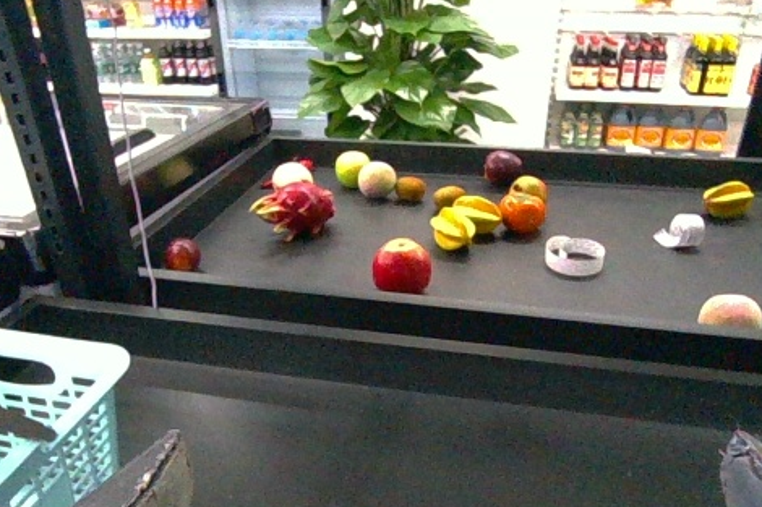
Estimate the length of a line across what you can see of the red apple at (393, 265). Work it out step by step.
Actual size ≈ 9.0 cm
Endpoints: (373, 265), (430, 265)
Size in the image = 430 − 373 = 57 px
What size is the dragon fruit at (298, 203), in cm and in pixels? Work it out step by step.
Actual size ≈ 11.4 cm
Endpoints: (275, 230), (314, 185)
Size in the image = √((314 − 275)² + (230 − 185)²) = 60 px
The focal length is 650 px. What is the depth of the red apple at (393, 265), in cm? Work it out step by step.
Depth = focal length × actual size ÷ size in the image = 650 × 9.0 ÷ 57 = 102.6 cm
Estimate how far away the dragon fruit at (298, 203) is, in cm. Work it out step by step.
Depth = focal length × actual size ÷ size in the image = 650 × 11.4 ÷ 60 = 123.5 cm
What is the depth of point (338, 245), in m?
1.179
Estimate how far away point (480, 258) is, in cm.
112.9
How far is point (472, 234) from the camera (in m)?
1.153
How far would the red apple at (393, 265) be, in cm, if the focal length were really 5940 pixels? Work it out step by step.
Depth = focal length × actual size ÷ size in the image = 5940 × 9.0 ÷ 57 = 937.9 cm
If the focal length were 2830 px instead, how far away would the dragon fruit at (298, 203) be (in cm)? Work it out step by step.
Depth = focal length × actual size ÷ size in the image = 2830 × 11.4 ÷ 60 = 537.7 cm
